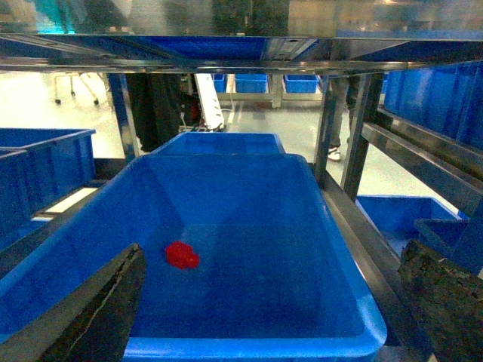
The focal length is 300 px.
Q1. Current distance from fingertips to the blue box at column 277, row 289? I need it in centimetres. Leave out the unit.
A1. 42.2

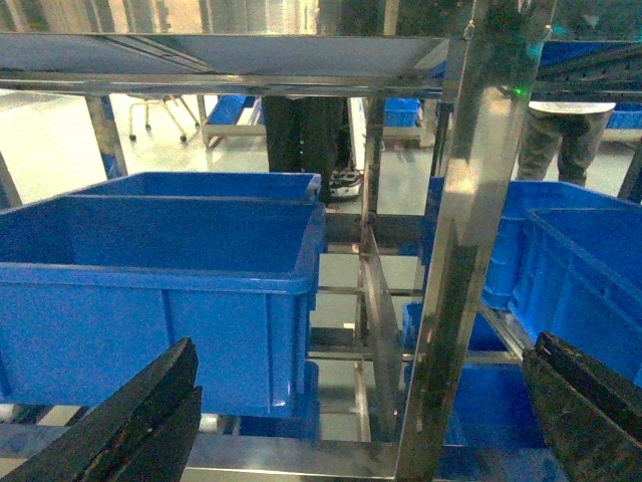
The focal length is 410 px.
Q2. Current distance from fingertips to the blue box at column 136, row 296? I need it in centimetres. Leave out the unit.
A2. 34.7

